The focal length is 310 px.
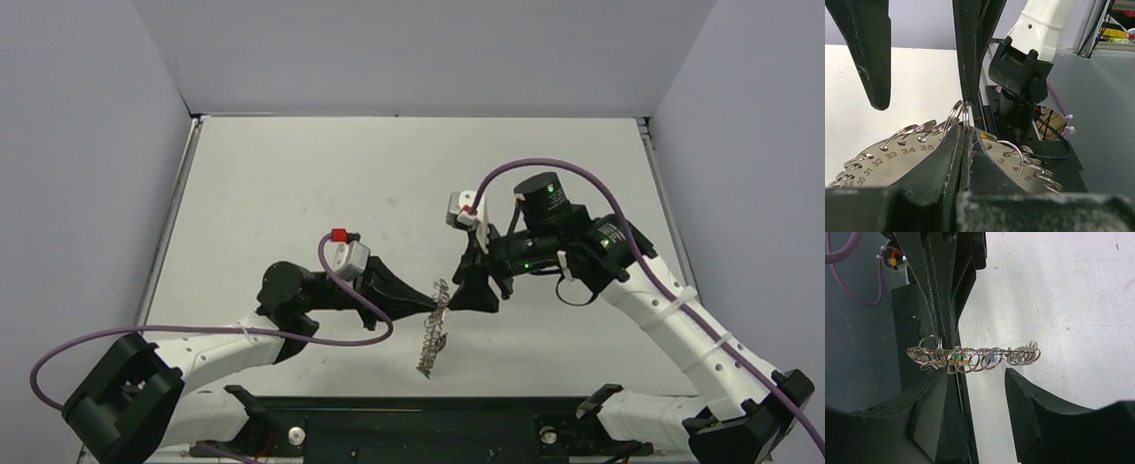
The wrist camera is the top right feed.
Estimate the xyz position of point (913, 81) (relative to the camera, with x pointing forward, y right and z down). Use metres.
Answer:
(0.606, -0.133, -0.070)

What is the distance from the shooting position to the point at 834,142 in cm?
45.9

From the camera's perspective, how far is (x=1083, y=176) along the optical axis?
1.564ft

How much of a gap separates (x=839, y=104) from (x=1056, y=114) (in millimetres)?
394

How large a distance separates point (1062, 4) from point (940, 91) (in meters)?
0.286

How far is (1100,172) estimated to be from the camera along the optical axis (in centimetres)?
48.8

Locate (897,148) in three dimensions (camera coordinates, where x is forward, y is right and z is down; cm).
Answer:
(16.7, -4.5, 1.8)

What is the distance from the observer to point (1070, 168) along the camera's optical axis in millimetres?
481

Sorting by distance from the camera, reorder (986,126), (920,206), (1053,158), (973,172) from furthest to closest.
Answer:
(986,126) → (1053,158) → (973,172) → (920,206)

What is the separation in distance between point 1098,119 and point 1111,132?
0.036 m

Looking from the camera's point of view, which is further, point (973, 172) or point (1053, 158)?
point (1053, 158)

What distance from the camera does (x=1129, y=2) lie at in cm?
122.2

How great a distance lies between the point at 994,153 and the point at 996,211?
0.130 metres

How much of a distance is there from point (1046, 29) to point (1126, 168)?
268 mm

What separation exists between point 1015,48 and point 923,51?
0.321 metres

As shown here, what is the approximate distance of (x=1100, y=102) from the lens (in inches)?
25.03

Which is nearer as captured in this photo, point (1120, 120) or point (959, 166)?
point (959, 166)

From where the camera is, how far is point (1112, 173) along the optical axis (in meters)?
0.490

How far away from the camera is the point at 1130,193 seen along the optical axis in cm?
46.3

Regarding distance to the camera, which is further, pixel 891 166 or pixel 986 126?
pixel 986 126

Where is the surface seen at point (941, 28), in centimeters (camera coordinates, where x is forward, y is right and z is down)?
(73.0, -9.4, -21.3)

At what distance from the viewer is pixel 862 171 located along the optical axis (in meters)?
0.178

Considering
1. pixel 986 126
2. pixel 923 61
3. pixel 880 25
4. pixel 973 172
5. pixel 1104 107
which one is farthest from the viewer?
pixel 923 61
